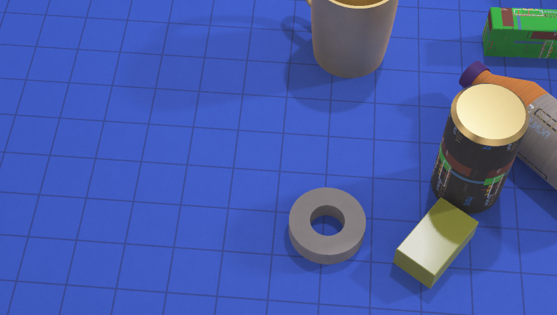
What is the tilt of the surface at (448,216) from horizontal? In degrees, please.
0
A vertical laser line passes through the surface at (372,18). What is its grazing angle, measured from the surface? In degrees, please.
1
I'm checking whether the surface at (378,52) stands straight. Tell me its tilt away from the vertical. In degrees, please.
5
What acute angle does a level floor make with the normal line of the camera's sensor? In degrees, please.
57
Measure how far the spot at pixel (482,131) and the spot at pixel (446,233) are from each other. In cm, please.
10.6
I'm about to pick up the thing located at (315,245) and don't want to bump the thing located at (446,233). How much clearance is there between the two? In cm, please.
3.3
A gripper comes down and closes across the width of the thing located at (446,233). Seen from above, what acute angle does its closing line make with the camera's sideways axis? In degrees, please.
39
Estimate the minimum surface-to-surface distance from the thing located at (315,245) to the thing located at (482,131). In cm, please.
7.5
